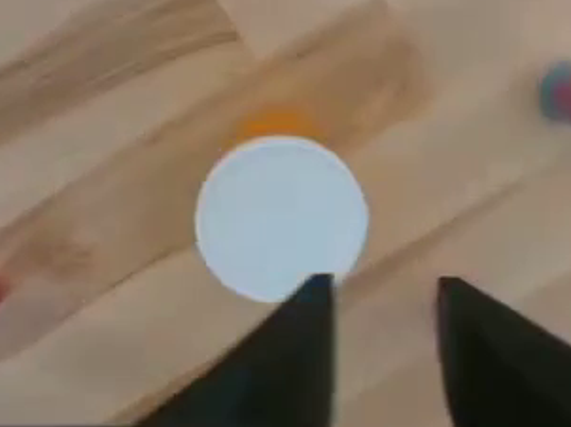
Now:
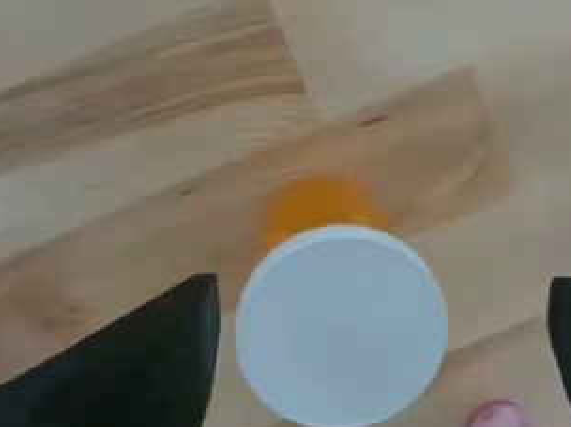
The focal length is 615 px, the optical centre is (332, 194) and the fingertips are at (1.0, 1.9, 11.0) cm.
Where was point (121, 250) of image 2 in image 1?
[110, 198]
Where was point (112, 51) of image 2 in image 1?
[68, 29]
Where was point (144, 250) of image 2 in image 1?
[129, 195]
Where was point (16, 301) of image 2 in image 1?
[30, 254]
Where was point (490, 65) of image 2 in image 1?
out of view
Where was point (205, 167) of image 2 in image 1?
[165, 117]
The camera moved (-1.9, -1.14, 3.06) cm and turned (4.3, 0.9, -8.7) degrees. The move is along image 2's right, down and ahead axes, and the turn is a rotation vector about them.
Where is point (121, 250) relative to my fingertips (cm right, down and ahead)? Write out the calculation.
Same point in image 1: (110, 198)
Lens distortion: small
Corrected for the turn = (110, 198) rotated by (-4.3, -0.9, 8.7) degrees = (97, 210)
Shift in y = 210 - 250 = -40 px
Pixels from centre = 210 - 194 = 16 px
Depth = (focal length * move down - pixels from centre * move ahead) / shift = (615 * (-1.14) - 16 * 3.06) / (-40) = (-701.1 - 48.96) / (-40) = -750.06 / (-40) = 18.8 cm
Right of the camera = (x - centre x) * depth / focal length = (121 - 332) * 18.8 / 615 = -6.5 cm
Down from the camera = (y - centre y) * depth / focal length = (250 - 194) * 18.8 / 615 = 1.7 cm
From the fingertips = (right, down, depth) - fingertips = (-6.5, 1.7, 18.8) - (1.0, 1.9, 11.0) = (-7.5, -0.2, 7.8) cm
Between the fingers? no
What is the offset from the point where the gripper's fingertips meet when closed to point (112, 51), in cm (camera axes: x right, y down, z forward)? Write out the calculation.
Same point in image 1: (68, 29)
Lens distortion: small
Corrected for the turn = (68, 29) rotated by (-4.3, -0.9, 8.7) degrees = (86, 39)
Shift in x = 86 - 112 = -26 px
Pixels from centre = 86 - 332 = -246 px
Depth = (focal length * move right - pixels from centre * move ahead) / shift = (615 * (-1.9) - (-246) * 3.06) / (-26) = (-1168.5 - (-752.76)) / (-26) = -415.74 / (-26) = 16.0 cm
Right of the camera = (x - centre x) * depth / focal length = (112 - 332) * 16.0 / 615 = -5.7 cm
Down from the camera = (y - centre y) * depth / focal length = (51 - 194) * 16.0 / 615 = -3.7 cm
From the fingertips = (right, down, depth) - fingertips = (-5.7, -3.7, 16.0) - (1.0, 1.9, 11.0) = (-6.7, -5.6, 5.0) cm
Between the fingers? no
